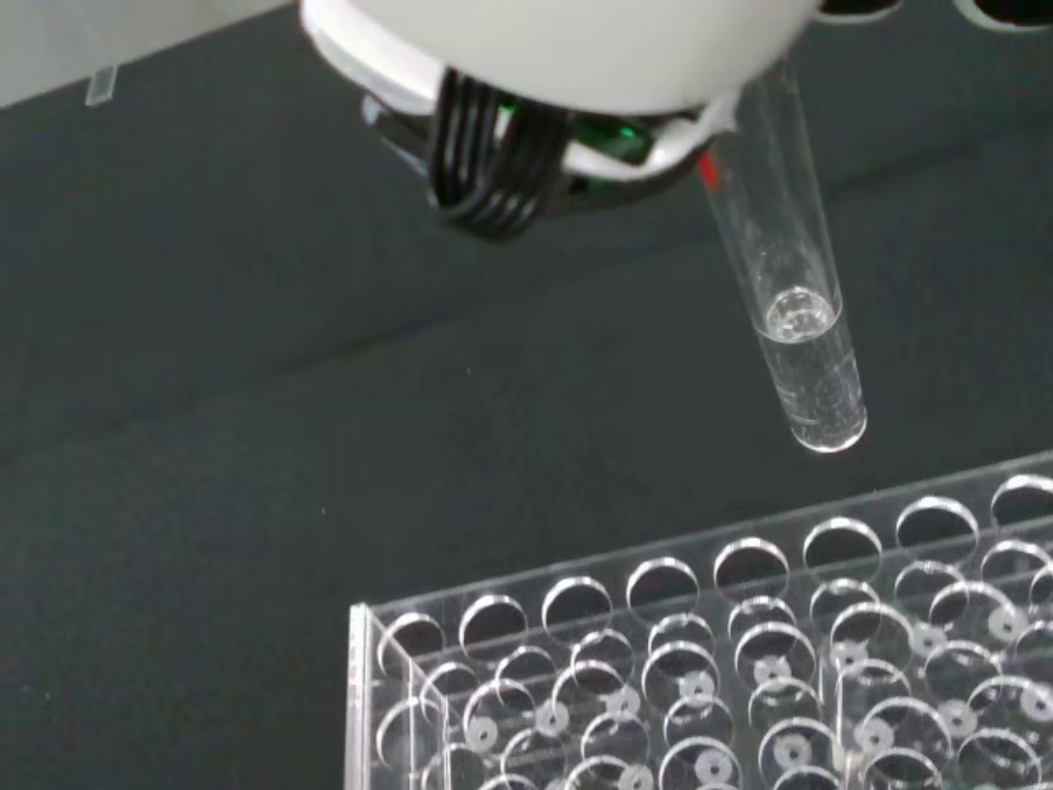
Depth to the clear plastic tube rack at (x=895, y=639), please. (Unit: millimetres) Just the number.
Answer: 312
